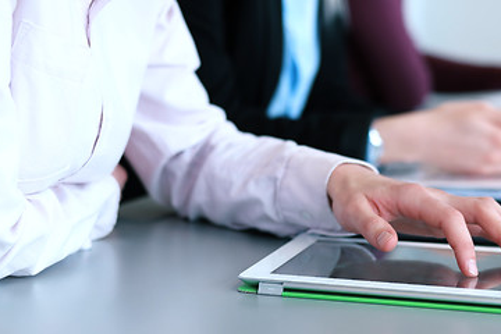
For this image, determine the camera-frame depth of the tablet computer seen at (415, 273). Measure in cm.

92 cm

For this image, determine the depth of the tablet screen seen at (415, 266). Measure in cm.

94 cm

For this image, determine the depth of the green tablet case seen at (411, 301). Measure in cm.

87 cm

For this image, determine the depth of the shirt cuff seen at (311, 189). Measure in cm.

108 cm

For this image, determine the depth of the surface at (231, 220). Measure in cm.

115 cm

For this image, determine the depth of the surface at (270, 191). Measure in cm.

112 cm

